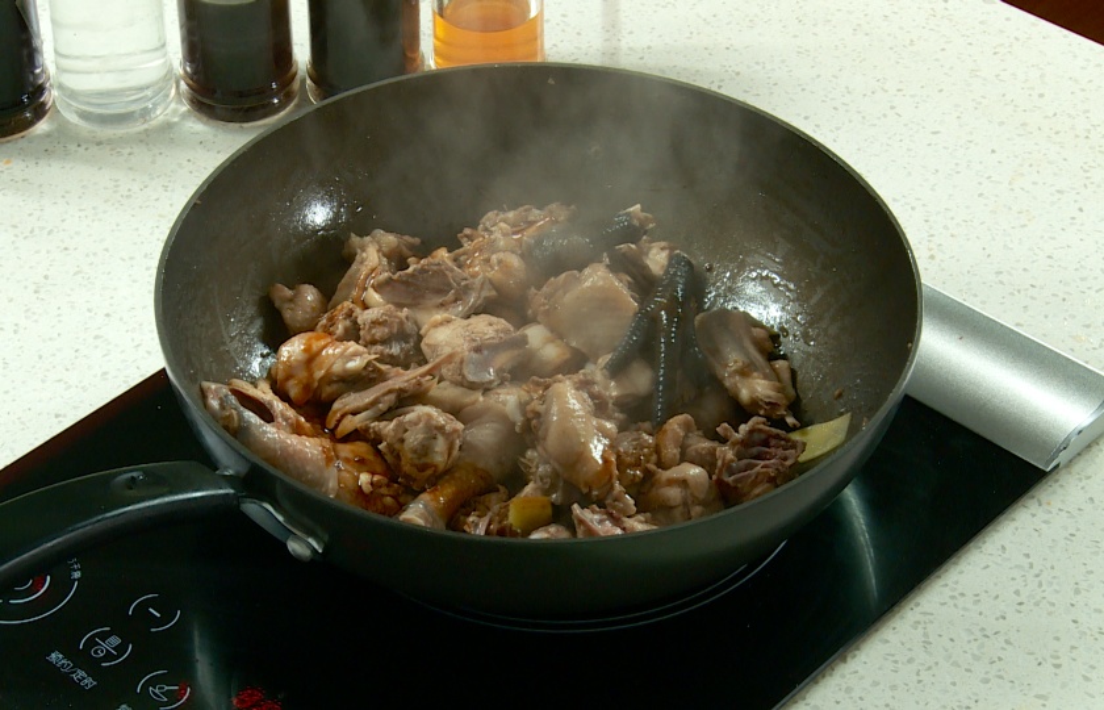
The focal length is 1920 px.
For this image, determine the depth of the spot at pixel (x=919, y=425). Report lengths in inches. Answer: 36.1
What depth does the camera see the wok rim at in inches? Answer: 28.1
Where along the depth axis is the chicken piece at pixel (x=304, y=454), counting from the camera in inches? Answer: 31.9
Can you tell how far the spot at pixel (x=655, y=349) is from the camera in inches? Answer: 35.9
In three-dimensional space, how far apart are the chicken piece at pixel (x=304, y=454) and the wok rim at pixel (x=496, y=541) in inches? Answer: 5.1
The spot at pixel (x=682, y=484) closer than 60 inches to the lens? Answer: Yes.
how about the spot at pixel (x=369, y=122), is it farther than 60 inches from the camera Answer: No.
